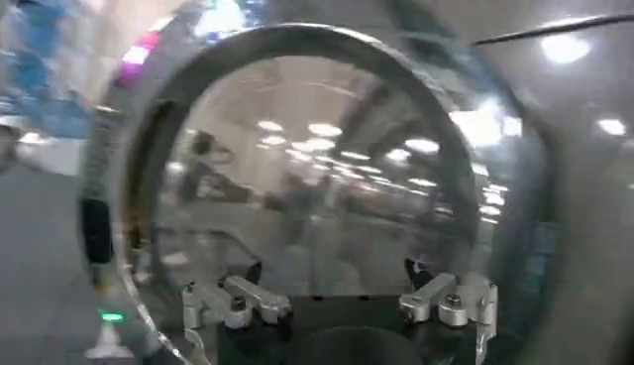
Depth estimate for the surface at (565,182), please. 37.2 cm.
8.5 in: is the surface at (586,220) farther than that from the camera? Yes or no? Yes.
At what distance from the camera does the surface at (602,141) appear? 35.3 cm.
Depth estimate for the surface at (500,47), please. 45.4 cm.
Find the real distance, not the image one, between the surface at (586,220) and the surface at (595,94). 14.0 cm.
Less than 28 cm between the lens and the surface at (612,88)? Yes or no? No.
